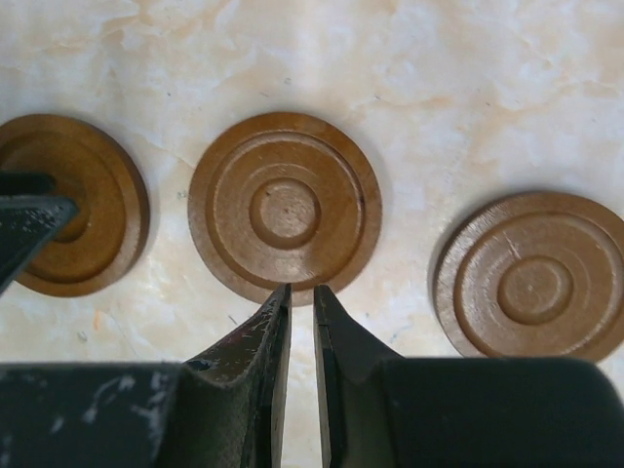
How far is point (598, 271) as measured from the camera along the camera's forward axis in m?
0.20

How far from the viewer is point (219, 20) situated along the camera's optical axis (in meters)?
0.20

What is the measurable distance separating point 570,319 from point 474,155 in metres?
0.11

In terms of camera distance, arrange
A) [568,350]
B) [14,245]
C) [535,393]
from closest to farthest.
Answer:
[535,393], [14,245], [568,350]

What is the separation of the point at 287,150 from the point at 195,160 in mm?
56

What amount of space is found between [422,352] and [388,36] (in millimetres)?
180

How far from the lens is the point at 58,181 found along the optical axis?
221mm

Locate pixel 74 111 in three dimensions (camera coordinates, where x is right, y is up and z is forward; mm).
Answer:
(-138, 73, 220)

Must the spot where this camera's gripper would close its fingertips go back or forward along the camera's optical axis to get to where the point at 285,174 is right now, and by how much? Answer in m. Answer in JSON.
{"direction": "forward", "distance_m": 0.061}

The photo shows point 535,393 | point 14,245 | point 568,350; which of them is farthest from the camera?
point 568,350

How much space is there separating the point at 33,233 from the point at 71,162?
0.05m

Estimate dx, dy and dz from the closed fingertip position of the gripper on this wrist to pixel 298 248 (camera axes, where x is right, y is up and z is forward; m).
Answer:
(-0.004, 0.014, 0.068)

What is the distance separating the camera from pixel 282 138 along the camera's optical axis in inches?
8.04

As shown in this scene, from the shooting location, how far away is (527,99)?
198mm

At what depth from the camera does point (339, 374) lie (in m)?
0.06

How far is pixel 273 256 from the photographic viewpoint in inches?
8.64

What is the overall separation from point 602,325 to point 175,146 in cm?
25.9

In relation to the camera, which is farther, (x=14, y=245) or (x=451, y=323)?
(x=451, y=323)

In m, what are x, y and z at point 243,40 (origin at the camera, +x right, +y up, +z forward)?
(-0.037, 0.106, 0.204)

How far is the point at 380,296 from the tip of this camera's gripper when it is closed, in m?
0.09

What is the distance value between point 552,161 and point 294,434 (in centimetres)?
22.8

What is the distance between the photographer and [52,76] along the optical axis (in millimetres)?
217

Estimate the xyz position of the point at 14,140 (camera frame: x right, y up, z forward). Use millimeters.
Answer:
(-171, 55, 216)

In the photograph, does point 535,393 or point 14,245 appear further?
point 14,245

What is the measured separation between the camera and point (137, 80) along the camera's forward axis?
0.21 metres

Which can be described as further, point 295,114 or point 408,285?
point 408,285

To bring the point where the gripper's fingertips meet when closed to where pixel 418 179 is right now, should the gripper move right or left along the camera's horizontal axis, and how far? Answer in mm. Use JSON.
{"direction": "right", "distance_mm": 63}
